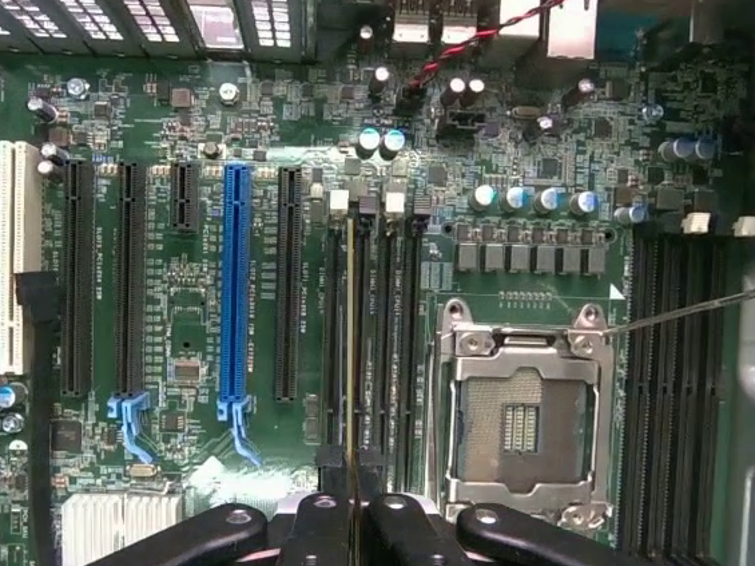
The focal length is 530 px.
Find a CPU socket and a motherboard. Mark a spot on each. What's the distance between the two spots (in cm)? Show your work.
CPU socket: pixel (528, 388), depth ≈ 21.2 cm
Motherboard: pixel (305, 261), depth ≈ 20.9 cm
Difference across the image ≈ 10.3 cm
Depth difference = 21.2 − 20.9 = 0.3 cm
Distance = √(difference across the image² + depth difference²) = √(10.3² + 0.3²) = 10.3 cm
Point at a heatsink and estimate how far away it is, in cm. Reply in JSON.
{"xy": [100, 522], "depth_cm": 20.2}
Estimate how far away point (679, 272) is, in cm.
21.3
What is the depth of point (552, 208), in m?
0.203
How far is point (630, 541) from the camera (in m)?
0.216
